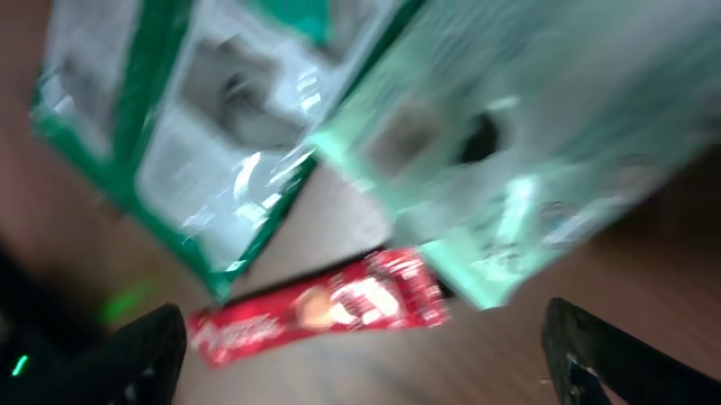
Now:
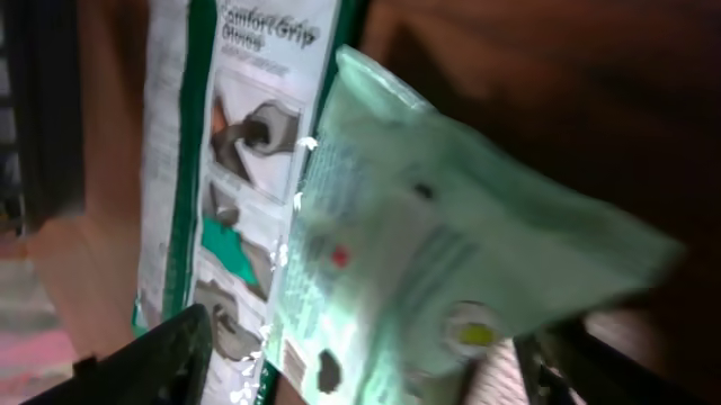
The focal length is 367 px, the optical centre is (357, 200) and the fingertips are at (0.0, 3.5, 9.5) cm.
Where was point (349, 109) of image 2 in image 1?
out of view
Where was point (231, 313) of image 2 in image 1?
[258, 90]
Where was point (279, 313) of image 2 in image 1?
[401, 67]
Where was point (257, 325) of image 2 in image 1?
[307, 103]
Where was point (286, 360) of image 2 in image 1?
[389, 133]
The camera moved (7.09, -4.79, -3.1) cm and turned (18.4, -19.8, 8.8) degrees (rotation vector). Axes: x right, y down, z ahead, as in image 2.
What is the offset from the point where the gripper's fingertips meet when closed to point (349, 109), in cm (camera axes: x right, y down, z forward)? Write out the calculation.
Same point in image 1: out of view, so can't triangulate
Estimated depth: about 9.8 cm
Right of the camera = (x - centre x) * depth / focal length = (349 - 357) * 9.8 / 367 = -0.2 cm
Down from the camera = (y - centre y) * depth / focal length = (109 - 200) * 9.8 / 367 = -2.4 cm
Offset = (right, down, depth) - fingertips = (-0.2, -2.4, 9.8) - (0.0, 3.5, 9.5) = (-0.2, -5.9, 0.3) cm
Between the fingers? no
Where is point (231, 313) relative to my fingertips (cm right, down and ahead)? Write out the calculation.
Same point in image 1: (258, 90)
Lens distortion: small
Without the rotation = (258, 90) rotated by (-18.4, 19.8, -8.8) degrees = (383, 219)
Shift in x = 383 - 231 = 152 px
Pixels from centre = 383 - 357 = 26 px
Depth = (focal length * move right - pixels from centre * move ahead) / shift = (367 * 7.09 - 26 * (-3.1)) / 152 = (2602.03 - (-80.6)) / 152 = 2682.63 / 152 = 17.6 cm
Right of the camera = (x - centre x) * depth / focal length = (231 - 357) * 17.6 / 367 = -6.0 cm
Down from the camera = (y - centre y) * depth / focal length = (313 - 200) * 17.6 / 367 = 5.4 cm
Offset = (right, down, depth) - fingertips = (-6.0, 5.4, 17.6) - (0.0, 3.5, 9.5) = (-6.0, 1.9, 8.1) cm
Between the fingers? no
